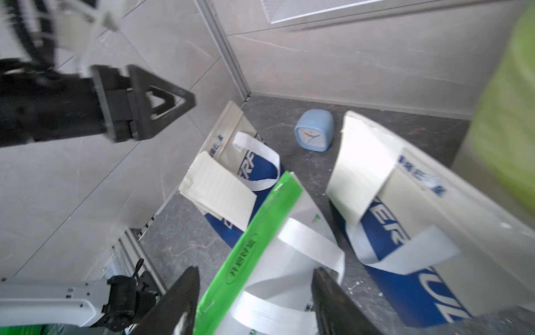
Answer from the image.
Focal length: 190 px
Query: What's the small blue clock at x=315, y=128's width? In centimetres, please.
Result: Approx. 10.0 cm
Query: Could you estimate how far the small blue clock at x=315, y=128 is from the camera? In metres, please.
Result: Approx. 0.473 m
